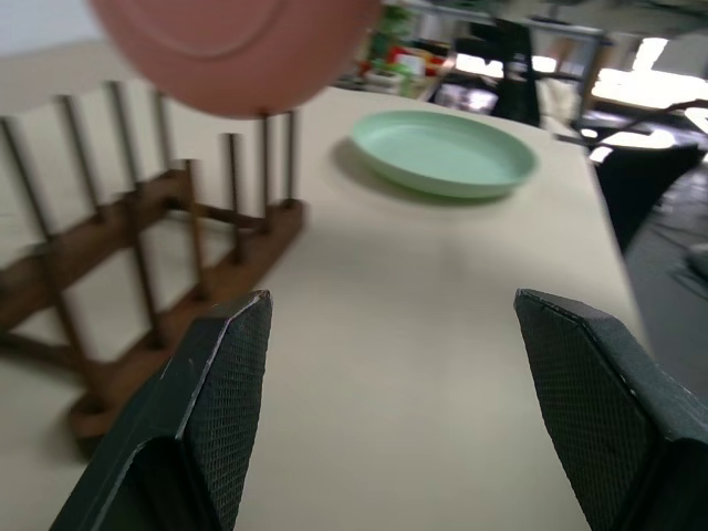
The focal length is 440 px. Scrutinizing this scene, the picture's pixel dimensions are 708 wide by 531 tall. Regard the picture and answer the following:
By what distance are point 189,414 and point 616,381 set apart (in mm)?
62

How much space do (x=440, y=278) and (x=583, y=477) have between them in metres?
0.23

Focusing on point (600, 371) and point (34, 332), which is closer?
point (600, 371)

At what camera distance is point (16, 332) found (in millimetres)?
218

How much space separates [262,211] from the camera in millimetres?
288

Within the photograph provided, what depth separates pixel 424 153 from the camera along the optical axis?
485 millimetres

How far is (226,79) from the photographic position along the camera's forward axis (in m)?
0.24

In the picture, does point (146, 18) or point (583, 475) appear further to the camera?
point (146, 18)

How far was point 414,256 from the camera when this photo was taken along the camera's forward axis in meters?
0.32

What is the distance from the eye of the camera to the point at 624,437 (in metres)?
0.06

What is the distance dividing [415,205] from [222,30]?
0.699 ft

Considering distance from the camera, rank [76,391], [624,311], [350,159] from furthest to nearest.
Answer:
1. [350,159]
2. [624,311]
3. [76,391]

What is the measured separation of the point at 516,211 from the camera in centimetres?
40.1

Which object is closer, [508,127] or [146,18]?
[146,18]

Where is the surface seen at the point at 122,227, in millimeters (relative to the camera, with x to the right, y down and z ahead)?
(-153, -26, 287)

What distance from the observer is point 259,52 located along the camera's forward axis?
23.0 cm

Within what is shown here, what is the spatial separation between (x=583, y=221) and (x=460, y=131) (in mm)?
203

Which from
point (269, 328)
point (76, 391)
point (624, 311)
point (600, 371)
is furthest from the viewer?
point (624, 311)

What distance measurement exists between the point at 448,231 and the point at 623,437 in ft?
0.98

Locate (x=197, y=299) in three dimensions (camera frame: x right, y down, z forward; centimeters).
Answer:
(-8.4, 1.7, 23.2)

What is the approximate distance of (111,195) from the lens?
0.34 metres

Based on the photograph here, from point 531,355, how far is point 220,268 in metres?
0.20

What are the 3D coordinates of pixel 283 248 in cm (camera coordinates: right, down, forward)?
(-4.9, -1.3, 30.3)
